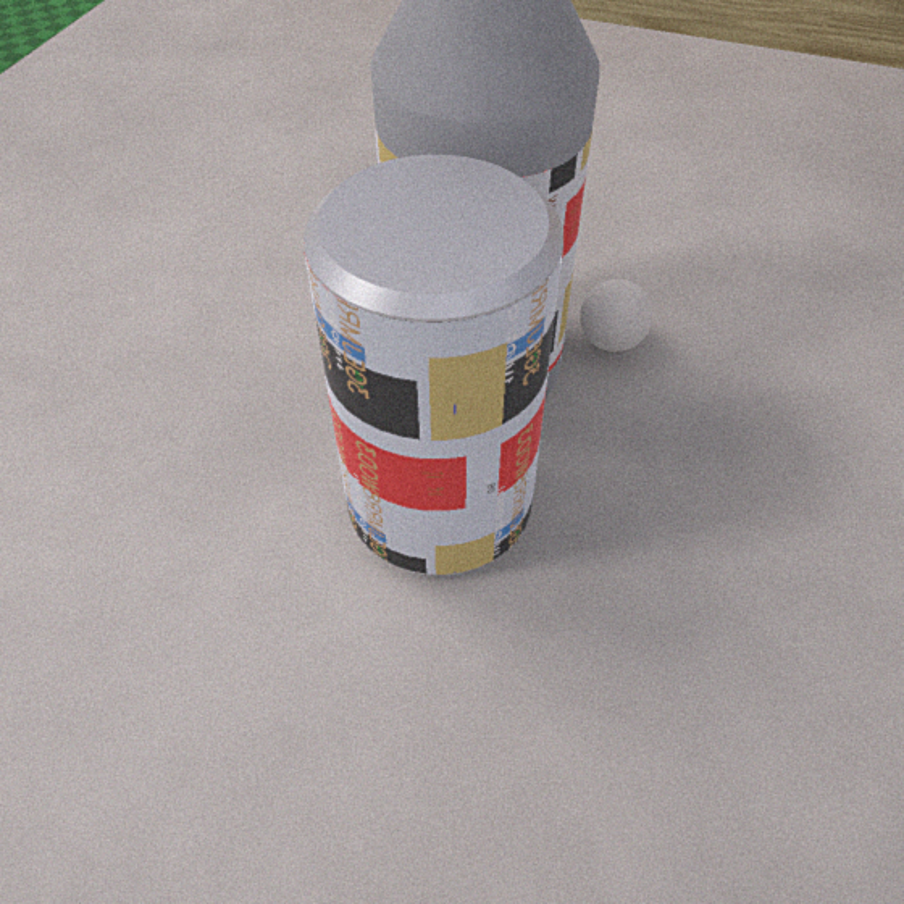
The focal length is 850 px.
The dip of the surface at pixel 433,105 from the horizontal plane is 59 degrees.
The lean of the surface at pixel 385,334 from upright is 0 degrees.
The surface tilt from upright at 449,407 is 0 degrees.
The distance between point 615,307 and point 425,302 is 6 inches.
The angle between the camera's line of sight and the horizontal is 51 degrees.
